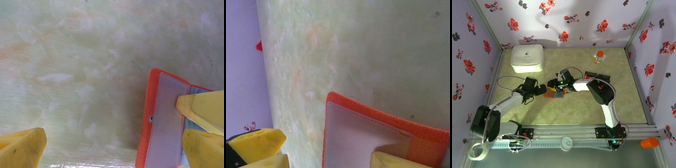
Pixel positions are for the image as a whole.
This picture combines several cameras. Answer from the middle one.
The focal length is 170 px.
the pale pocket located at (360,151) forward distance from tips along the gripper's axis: 0.4 inches
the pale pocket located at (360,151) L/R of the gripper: right
